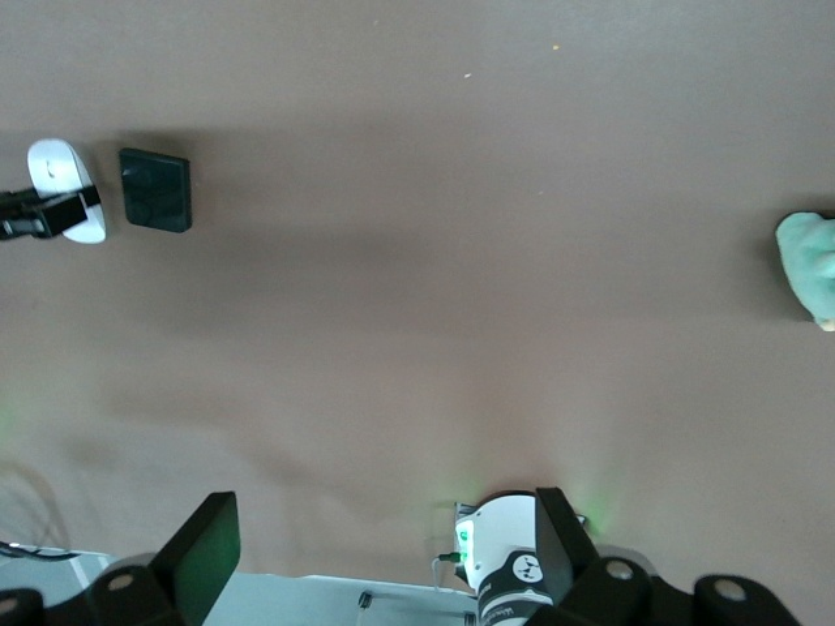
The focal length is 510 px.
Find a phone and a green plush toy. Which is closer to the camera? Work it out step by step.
Phone: at (154, 179), depth ≈ 54.7 cm
Green plush toy: at (804, 234), depth ≈ 47.6 cm
Compare the depths: 47.6 < 54.7
Answer: green plush toy
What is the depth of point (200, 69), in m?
0.506
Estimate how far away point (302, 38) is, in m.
0.482
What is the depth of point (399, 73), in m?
0.487
